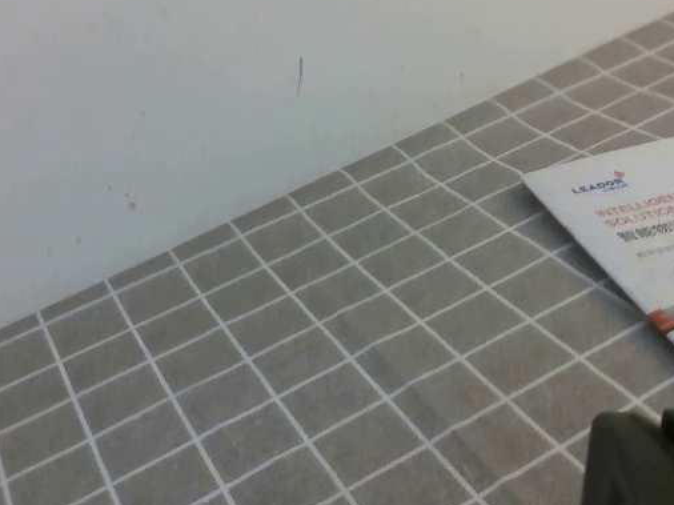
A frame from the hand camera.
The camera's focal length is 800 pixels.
How far off is the point at x=335, y=476 from whoever took this picture in millimetres? around 406 millimeters
Does the point at x=596, y=449 lie beyond 300 millimeters of the camera? no
Identify the one closer to the camera: the point at x=83, y=295 or the point at x=506, y=332. the point at x=506, y=332
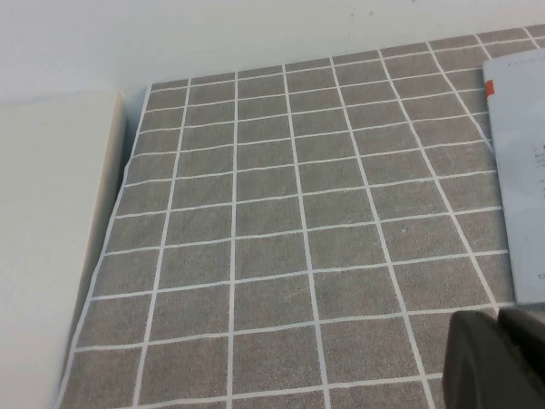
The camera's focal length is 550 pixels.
How far off is the point at x=469, y=372 from whoever took this picture in millimetres? around 92 millimeters
Does the point at x=216, y=242 lie beyond 180 millimeters of the camera? yes
Identify the one closer to the camera: the point at x=442, y=321 or the point at x=153, y=48. the point at x=442, y=321
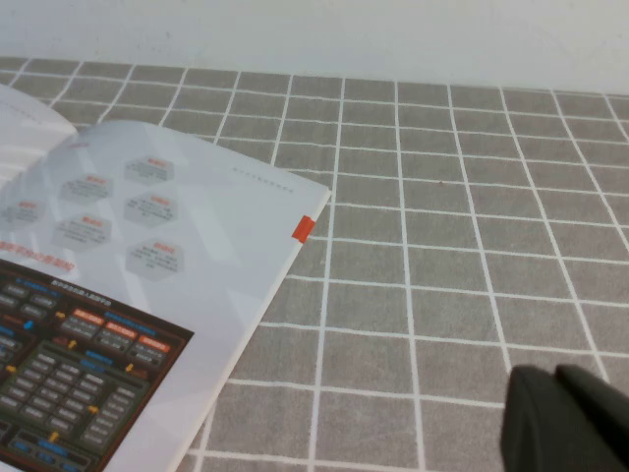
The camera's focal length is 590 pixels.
How far off is the point at x=166, y=342 from whoever took this picture in millimetres? around 306 millimeters
Does the point at x=286, y=272 lie beyond 100 millimeters of the camera? yes
Identify the one closer to the camera: the point at x=478, y=26 or the point at x=425, y=194. the point at x=425, y=194
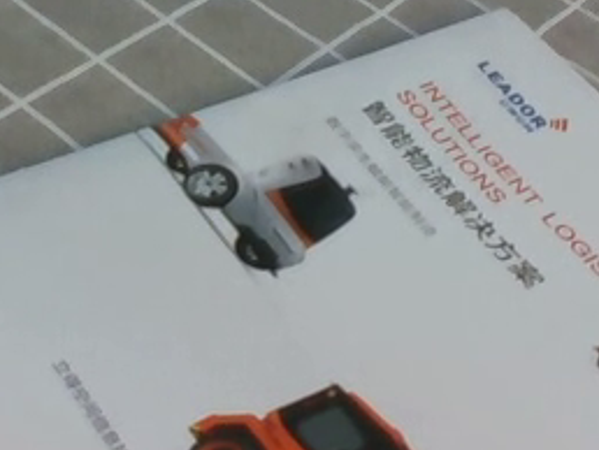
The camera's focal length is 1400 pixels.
How far off is the point at x=484, y=379 from whoever took this picture in millimetres? around 436 millimeters
Does the point at x=302, y=119 lie beyond 230 millimeters of the camera? yes
Identify the one closer to the camera: the point at x=31, y=288 or the point at x=511, y=105. the point at x=31, y=288
